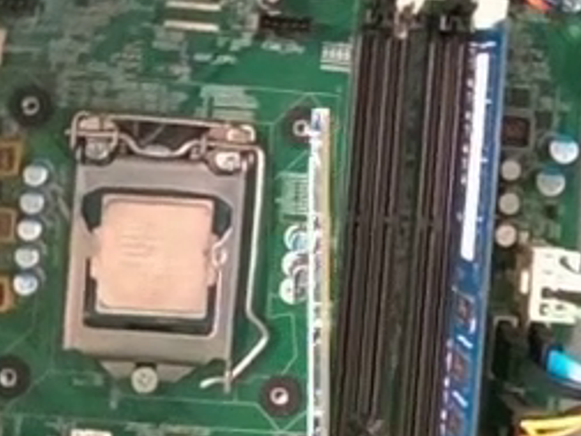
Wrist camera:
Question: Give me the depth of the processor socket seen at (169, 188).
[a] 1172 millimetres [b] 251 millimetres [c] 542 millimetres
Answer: [b]

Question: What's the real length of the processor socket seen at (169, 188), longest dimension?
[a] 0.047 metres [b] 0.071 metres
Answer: [b]

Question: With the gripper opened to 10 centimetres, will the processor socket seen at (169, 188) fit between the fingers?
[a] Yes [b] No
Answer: [a]

